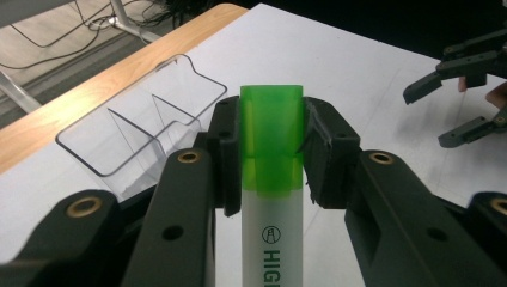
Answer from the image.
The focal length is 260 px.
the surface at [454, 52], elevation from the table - 9 centimetres
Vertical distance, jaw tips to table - 16 centimetres
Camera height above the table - 24 centimetres
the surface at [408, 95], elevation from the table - 5 centimetres
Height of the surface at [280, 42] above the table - 0 centimetres
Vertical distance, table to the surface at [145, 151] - 9 centimetres
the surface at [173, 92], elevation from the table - 7 centimetres
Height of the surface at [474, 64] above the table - 9 centimetres
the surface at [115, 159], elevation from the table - 5 centimetres
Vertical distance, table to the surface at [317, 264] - 0 centimetres
